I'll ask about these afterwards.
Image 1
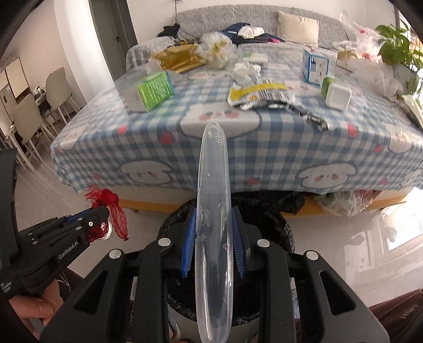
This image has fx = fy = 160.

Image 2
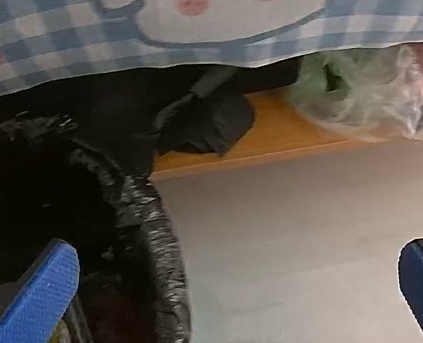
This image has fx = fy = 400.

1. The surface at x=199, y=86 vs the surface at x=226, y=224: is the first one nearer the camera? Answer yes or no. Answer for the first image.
No
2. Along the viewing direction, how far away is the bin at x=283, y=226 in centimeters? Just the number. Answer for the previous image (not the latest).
28.7
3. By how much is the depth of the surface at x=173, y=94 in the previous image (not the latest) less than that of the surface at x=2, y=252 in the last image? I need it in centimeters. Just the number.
10.2
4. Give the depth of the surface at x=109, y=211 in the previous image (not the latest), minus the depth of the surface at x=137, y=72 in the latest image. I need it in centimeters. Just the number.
-14.1
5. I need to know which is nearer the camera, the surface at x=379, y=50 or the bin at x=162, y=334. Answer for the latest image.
bin at x=162, y=334
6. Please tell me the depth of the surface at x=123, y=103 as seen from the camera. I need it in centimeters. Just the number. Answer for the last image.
31.9
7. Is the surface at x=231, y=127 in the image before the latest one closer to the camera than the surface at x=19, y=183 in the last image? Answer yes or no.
Yes
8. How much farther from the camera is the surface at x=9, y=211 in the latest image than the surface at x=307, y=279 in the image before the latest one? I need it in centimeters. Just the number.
29.1
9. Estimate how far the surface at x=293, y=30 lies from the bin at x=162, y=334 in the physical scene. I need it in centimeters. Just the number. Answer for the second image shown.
18.0
